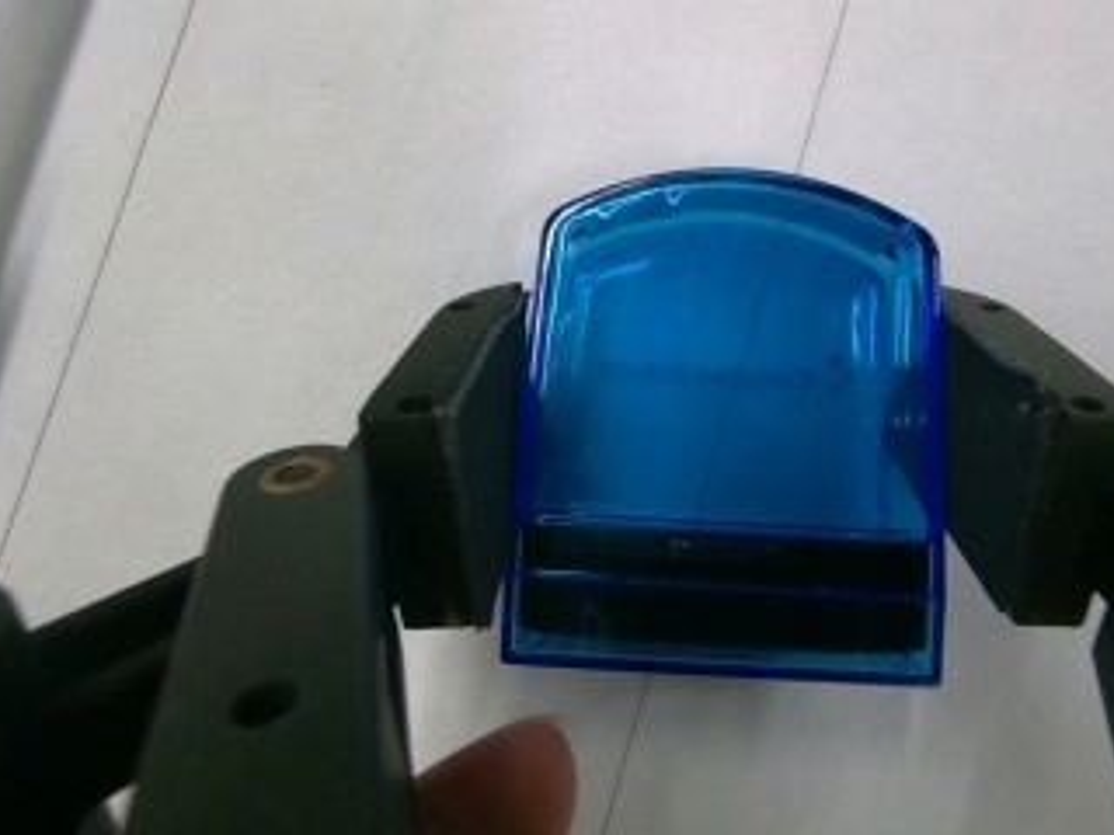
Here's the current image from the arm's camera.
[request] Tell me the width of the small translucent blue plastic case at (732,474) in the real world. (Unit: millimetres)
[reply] The small translucent blue plastic case at (732,474): about 48 millimetres.
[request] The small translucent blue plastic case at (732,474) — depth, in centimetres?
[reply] It's roughly 8.4 centimetres from the lens.
